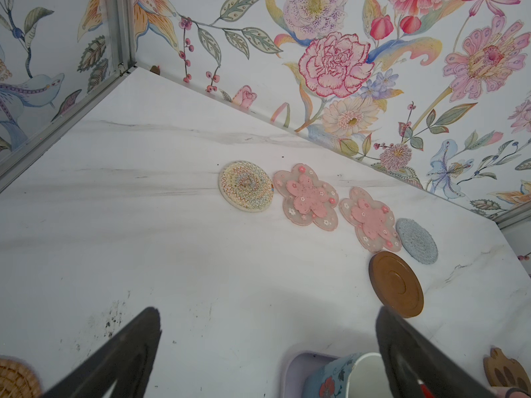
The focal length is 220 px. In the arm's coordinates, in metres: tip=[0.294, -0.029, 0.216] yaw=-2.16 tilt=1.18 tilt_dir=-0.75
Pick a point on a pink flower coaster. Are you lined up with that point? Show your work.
Pink flower coaster: at (310, 202)
Spot straight below the gripper: (198, 365)
Error right in the image ≈ 0.172 m
Error up in the image ≈ 0.251 m
Image right, in the arm's axes = (cos(yaw), sin(yaw)) = (cos(-2.16), sin(-2.16)) = (-0.556, -0.831)
Image up, in the arm's axes = (-sin(yaw), cos(yaw)) = (0.831, -0.556)
Move = error right × image right + error up × image up = 0.172 × (-0.556, -0.831) + 0.251 × (0.831, -0.556) = (0.113, -0.282) m
New position = tip + move = (0.294, -0.029) + (0.113, -0.282) = (0.407, -0.311) m
Distance to move = √(0.113² + (-0.282)²) = 0.304 m
Lined up (within 0.02 m)? 0.304 ≥ 0.02, so no
